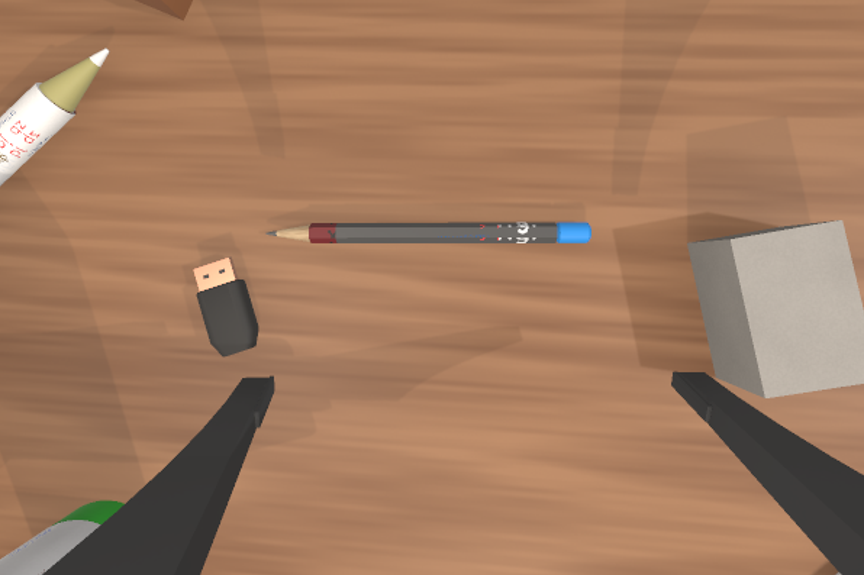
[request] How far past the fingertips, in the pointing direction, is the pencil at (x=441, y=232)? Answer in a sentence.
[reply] Along the gripper's pointing direction, the pencil at (x=441, y=232) lies ahead of the fingertips by 5.3cm.
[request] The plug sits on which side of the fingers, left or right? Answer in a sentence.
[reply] From the hand's current position, the plug is to the left.
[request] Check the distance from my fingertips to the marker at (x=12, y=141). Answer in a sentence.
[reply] The gap between the jaw tips and the marker at (x=12, y=141) is about 18.6cm.
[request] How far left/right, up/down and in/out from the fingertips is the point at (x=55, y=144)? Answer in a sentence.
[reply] Along the gripper's own axes, the point at (x=55, y=144) is offset from the fingertips by 15.5cm left, 5.4cm up and 8.6cm forward.
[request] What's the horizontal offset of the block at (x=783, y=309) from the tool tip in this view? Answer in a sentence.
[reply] Taken left-right from the claw, the block at (x=783, y=309) is located 9.3cm right.
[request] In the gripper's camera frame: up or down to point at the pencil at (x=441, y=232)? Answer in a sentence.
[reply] In image space, the end effector points at the pencil at (x=441, y=232) after moving up.
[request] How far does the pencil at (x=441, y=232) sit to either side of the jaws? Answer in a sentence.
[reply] The lateral shift required before the jaws line up with the pencil at (x=441, y=232) is 0.5cm left.
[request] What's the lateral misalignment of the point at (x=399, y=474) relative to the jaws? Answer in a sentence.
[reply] Laterally, the point at (x=399, y=474) lies away from the gripper tips by 2.0cm left.
